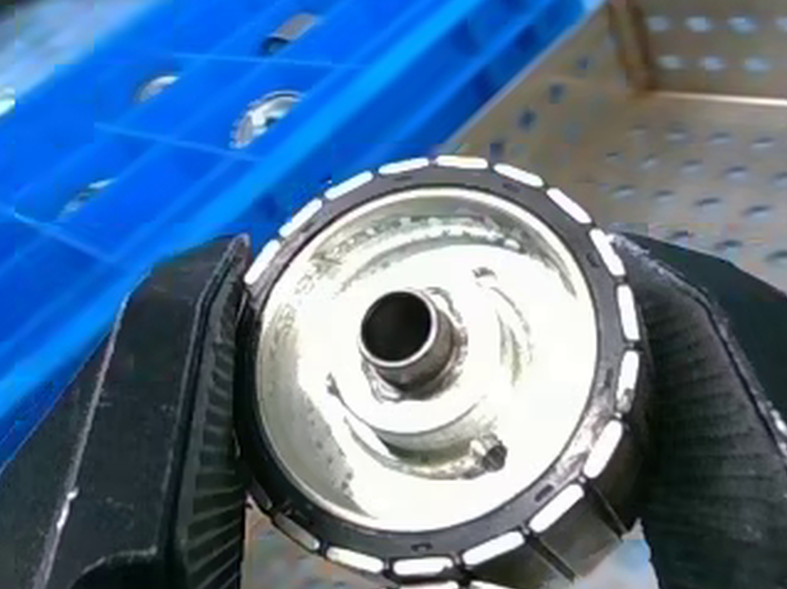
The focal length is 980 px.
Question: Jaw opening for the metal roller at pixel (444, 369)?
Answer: 3.4 cm

